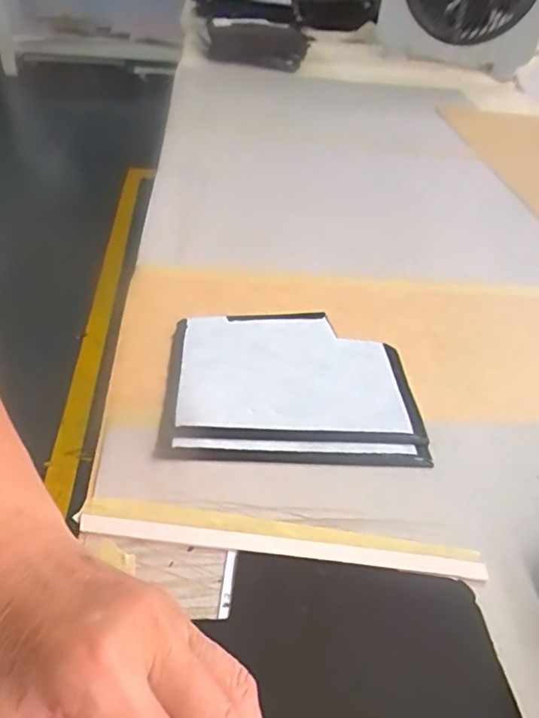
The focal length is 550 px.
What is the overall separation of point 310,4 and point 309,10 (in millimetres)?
19

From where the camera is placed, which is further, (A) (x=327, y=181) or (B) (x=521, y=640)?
(A) (x=327, y=181)

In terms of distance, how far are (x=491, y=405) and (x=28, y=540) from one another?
0.355 meters

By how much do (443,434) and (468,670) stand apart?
151mm

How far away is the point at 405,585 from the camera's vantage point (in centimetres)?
28.6

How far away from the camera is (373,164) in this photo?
0.960 metres

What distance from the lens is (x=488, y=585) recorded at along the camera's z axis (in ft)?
0.952

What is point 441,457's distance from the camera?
357 millimetres

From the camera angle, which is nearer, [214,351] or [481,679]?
[481,679]

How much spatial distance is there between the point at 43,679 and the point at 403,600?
17.2 cm

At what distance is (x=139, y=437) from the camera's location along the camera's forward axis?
1.135 ft

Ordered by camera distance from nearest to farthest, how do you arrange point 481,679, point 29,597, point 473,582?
1. point 29,597
2. point 481,679
3. point 473,582

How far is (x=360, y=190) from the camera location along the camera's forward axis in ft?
3.332

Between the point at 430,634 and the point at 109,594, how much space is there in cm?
15.6

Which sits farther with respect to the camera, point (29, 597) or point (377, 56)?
point (377, 56)

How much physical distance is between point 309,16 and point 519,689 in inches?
56.40

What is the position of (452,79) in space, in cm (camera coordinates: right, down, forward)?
(38.3, -58.5, 115.8)

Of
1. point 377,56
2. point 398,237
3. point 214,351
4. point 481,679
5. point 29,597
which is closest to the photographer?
point 29,597

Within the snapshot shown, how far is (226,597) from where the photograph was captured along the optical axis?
0.272 m

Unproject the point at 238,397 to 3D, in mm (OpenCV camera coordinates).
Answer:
(-21, 26, 374)

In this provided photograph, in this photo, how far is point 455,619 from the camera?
27.5 centimetres

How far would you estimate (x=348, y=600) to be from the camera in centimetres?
27.5

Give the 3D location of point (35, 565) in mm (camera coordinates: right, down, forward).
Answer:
(-94, 83, 222)
